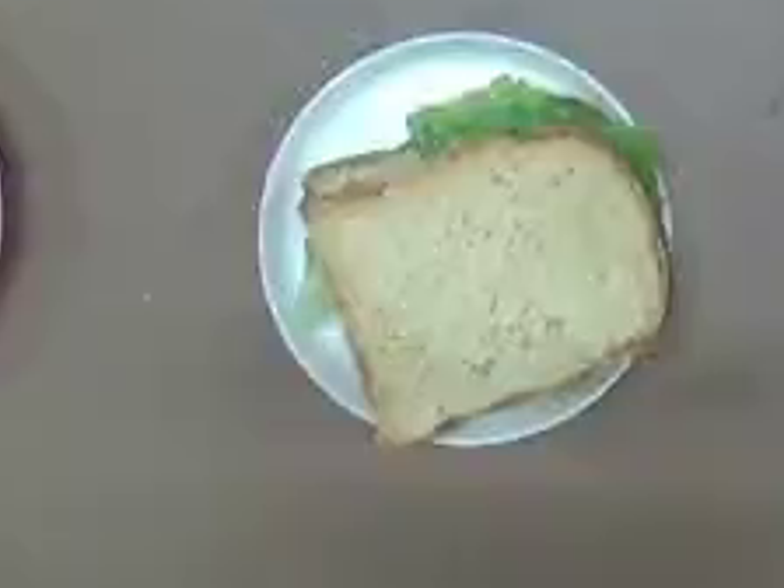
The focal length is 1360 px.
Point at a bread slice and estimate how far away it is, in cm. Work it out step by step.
Position in the image: (495, 267)
Opposite edges: (344, 315), (655, 205)
Span in the image = sqrt((655 - 344)^2 + (315 - 205)^2) = 330 px
True span: about 13.8 cm
Depth = focal length * true span / span in the image = 1360 * 13.8 / 330 = 56.9 cm
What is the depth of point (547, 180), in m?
0.571
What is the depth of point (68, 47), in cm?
62.7
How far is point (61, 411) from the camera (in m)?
0.645
